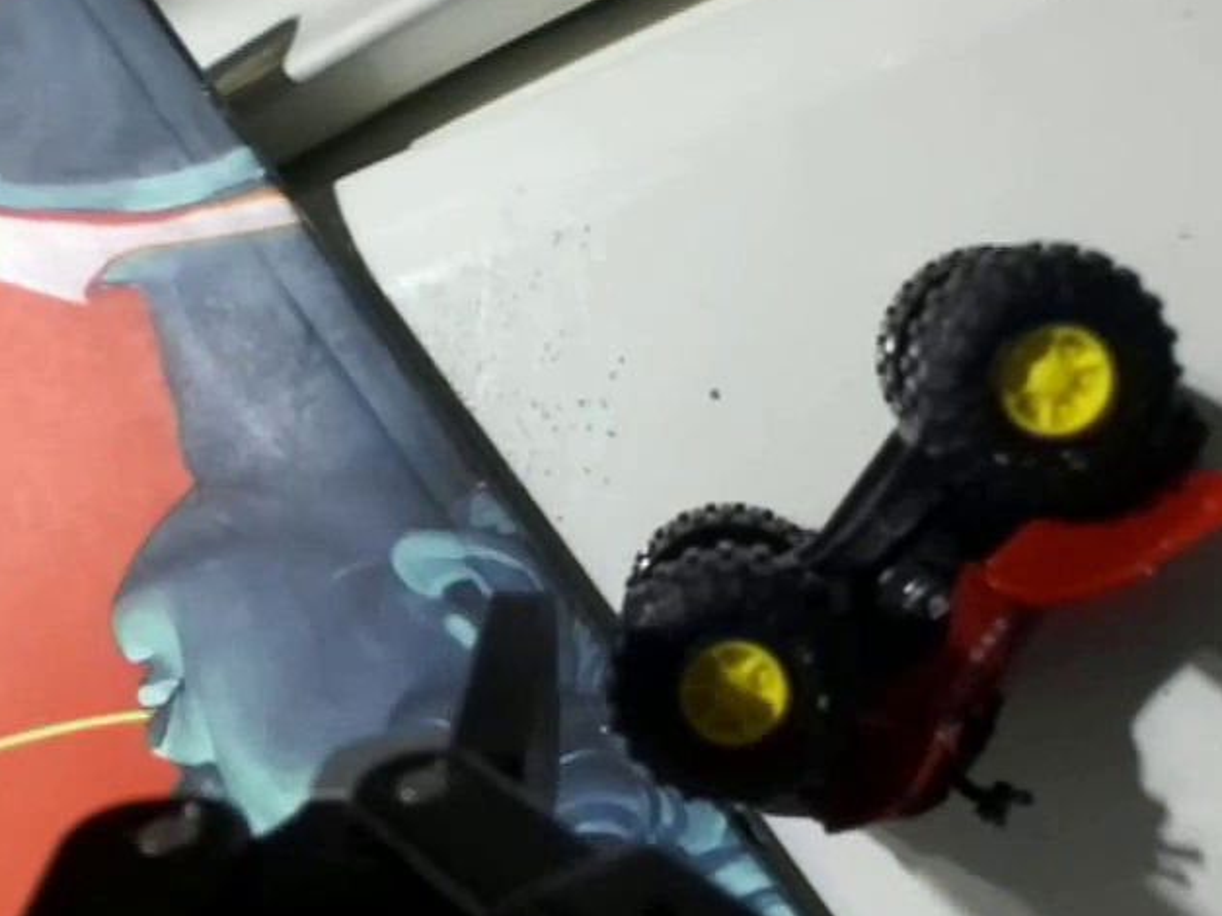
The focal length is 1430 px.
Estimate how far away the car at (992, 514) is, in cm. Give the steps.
Actual size ≈ 7.6 cm
Endpoints: (710, 798), (1174, 331)
Apparent size = √((1174 − 710)² + (798 − 331)²) = 658 px
Distance = focal length × actual size ÷ apparent size = 1430 × 7.6 ÷ 658 = 16.5 cm
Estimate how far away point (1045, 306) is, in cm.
15.8
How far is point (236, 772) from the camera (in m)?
0.23
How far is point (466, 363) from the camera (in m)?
0.24
